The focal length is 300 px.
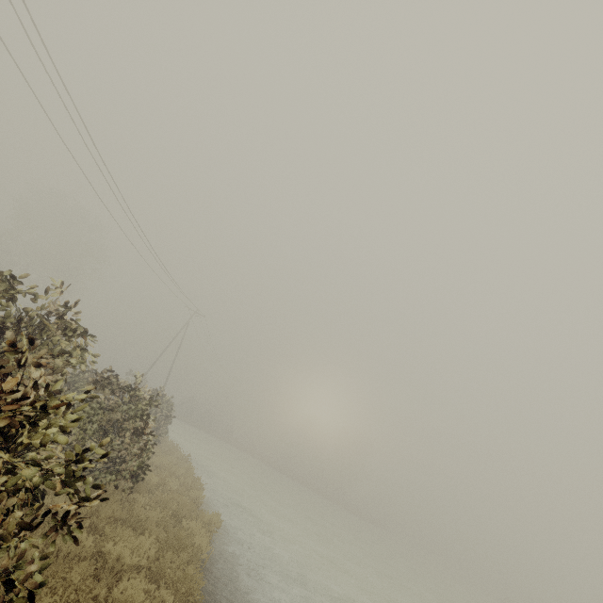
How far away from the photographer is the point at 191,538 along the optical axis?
7184 millimetres

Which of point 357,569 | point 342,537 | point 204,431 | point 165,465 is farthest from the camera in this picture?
point 204,431

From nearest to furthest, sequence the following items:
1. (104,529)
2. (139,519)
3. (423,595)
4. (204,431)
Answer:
(104,529)
(139,519)
(423,595)
(204,431)

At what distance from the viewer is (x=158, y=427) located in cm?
1756

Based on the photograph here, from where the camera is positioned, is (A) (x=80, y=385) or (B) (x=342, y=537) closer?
(A) (x=80, y=385)

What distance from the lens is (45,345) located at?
5484 millimetres

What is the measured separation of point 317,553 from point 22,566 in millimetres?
17496

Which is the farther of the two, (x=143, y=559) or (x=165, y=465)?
(x=165, y=465)

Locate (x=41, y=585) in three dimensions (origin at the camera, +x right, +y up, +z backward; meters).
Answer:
(-2.62, -2.87, -3.04)

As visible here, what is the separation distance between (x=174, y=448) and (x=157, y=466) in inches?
192

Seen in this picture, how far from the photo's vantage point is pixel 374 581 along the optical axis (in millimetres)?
17375

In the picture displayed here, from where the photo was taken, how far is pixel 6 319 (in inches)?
200

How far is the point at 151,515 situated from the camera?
7332mm

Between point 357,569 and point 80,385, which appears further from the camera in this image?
point 357,569

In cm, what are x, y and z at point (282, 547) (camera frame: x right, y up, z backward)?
(-86, -1098, -1344)

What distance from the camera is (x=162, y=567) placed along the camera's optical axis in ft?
19.9

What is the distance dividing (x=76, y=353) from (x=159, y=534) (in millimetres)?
4845

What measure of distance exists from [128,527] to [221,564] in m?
3.12
